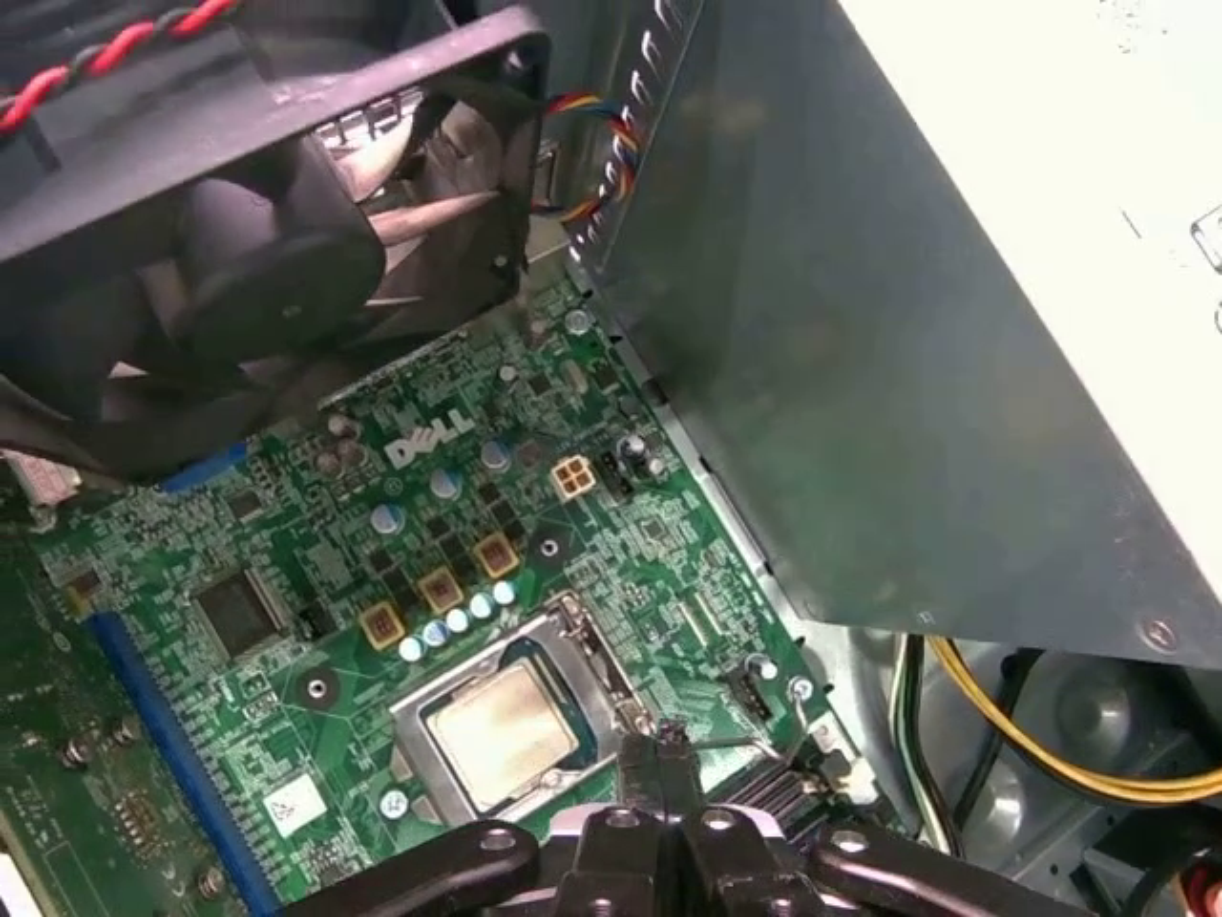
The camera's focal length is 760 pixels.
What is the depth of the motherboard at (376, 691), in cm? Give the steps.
Actual size ≈ 16.7 cm
Edges: (166, 787), (729, 532)
Apparent size = √((729 − 166)² + (787 − 532)²) = 618 px
Distance = focal length × actual size / apparent size = 760 × 16.7 / 618 = 20.5 cm
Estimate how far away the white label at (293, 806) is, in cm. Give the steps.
Actual size ≈ 1.4 cm
Edges: (273, 819), (318, 791)
Apparent size = √((318 − 273)² + (819 − 791)²) = 53 px
Distance = focal length × actual size / apparent size = 760 × 1.4 / 53 = 20.1 cm
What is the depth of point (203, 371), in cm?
14.8
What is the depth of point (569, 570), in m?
0.226
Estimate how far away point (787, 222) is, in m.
0.140
